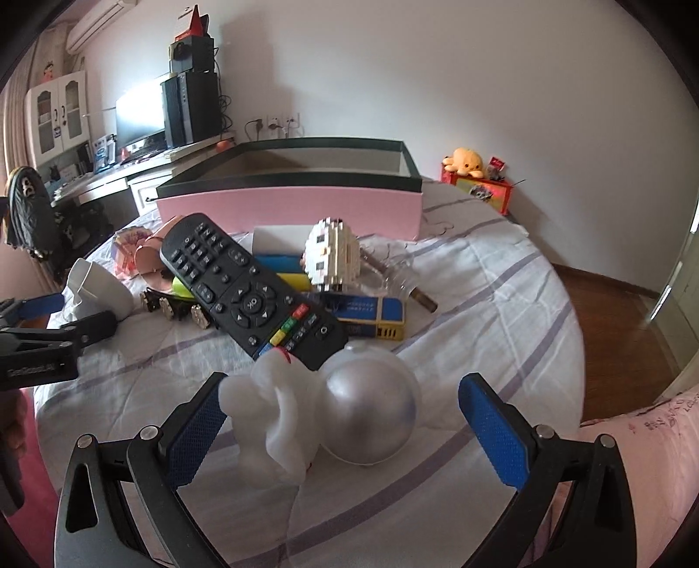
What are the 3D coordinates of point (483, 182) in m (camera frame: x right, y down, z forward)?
(0.615, -0.516, 0.997)

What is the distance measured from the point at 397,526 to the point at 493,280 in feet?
0.586

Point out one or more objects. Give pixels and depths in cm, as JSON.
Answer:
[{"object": "silvery ball", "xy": [371, 410], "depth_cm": 8.0}, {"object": "remote", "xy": [249, 292], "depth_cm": 13.9}]

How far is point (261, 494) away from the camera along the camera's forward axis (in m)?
0.081

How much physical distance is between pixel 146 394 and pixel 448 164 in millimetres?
1277

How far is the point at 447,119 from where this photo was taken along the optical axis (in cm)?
101.0

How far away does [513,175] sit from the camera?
1.109 meters

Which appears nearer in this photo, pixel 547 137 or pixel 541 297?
pixel 541 297

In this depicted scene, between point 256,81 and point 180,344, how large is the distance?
4.716ft

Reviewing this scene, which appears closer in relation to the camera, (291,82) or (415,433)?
(415,433)

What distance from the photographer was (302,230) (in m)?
0.180

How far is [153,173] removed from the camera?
2.635 feet

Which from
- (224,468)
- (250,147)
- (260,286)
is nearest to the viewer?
(224,468)

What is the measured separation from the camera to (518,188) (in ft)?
3.764

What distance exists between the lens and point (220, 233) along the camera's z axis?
0.512ft

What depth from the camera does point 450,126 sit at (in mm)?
1028

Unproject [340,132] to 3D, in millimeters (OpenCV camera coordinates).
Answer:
(-16, -815, 1132)

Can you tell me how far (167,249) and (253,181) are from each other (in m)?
0.102
